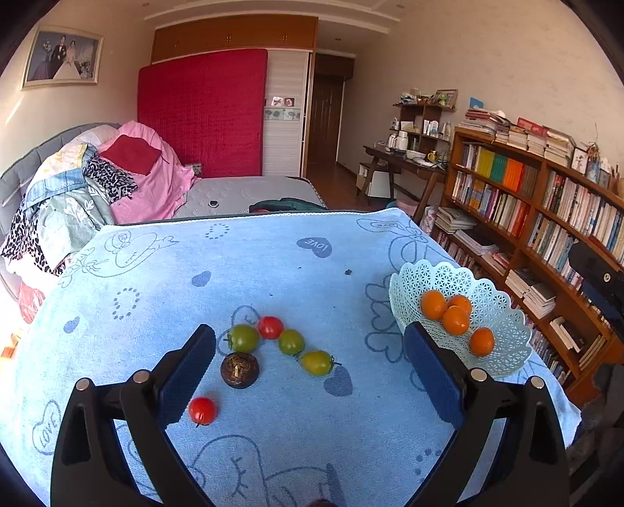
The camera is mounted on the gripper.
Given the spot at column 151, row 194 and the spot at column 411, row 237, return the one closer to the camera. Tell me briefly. The spot at column 411, row 237, it seems.
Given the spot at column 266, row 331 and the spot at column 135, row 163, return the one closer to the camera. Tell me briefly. The spot at column 266, row 331, it seems.
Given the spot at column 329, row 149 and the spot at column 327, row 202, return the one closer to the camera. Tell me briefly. The spot at column 327, row 202, it seems.
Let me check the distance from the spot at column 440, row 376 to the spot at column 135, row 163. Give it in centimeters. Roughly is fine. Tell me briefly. Just about 185 centimeters.
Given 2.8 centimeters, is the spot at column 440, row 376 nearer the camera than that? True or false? False
